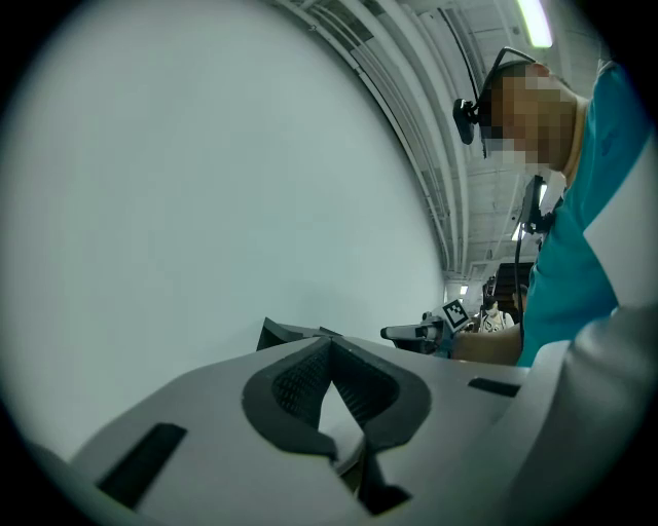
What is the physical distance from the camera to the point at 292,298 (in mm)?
364

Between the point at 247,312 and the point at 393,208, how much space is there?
0.912 m

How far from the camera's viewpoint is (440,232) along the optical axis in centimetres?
191.2

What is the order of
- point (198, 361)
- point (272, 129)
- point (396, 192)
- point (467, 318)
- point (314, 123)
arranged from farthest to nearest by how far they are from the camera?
point (396, 192) > point (314, 123) > point (272, 129) > point (467, 318) > point (198, 361)

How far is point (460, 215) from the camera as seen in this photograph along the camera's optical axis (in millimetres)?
1641

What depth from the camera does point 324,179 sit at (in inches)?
17.93

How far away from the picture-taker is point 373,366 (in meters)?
0.066

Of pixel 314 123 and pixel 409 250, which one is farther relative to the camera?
pixel 409 250

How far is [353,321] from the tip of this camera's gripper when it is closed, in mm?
467

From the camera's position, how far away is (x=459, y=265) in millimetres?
2780

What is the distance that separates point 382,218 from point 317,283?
1.735 feet

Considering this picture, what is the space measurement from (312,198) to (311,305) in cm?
29.6

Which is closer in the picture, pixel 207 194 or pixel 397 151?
pixel 207 194

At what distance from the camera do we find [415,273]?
120.2cm

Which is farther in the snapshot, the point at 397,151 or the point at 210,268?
the point at 397,151

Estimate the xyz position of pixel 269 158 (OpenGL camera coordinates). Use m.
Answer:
(-0.144, 0.252, -0.321)

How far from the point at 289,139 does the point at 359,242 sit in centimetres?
41.7

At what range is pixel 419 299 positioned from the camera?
133.6 centimetres

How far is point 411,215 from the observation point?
3.852 ft

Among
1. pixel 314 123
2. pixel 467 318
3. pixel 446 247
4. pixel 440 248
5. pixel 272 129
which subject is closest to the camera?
pixel 467 318

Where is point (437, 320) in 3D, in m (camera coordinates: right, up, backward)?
(0.234, -0.125, -0.285)

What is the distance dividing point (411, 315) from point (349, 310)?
35.29 inches

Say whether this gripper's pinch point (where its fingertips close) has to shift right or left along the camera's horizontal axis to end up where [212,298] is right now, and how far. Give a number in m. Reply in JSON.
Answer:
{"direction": "left", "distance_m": 0.218}

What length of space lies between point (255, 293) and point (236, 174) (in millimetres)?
252

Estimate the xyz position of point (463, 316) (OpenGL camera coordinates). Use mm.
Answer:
(294, -120, -268)

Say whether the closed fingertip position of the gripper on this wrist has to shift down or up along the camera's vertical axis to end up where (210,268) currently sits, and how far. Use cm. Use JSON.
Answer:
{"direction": "up", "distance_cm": 4.2}

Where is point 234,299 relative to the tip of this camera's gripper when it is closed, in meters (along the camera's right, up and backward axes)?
(-0.189, -0.018, -0.158)
